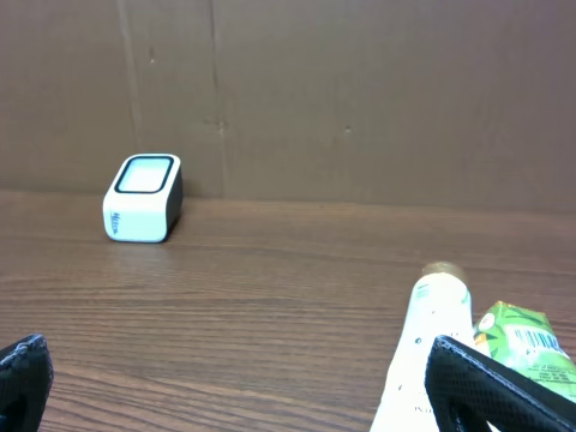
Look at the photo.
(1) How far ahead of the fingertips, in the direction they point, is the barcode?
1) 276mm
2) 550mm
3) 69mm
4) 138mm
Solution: 4
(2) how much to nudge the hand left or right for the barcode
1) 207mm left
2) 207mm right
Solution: 2
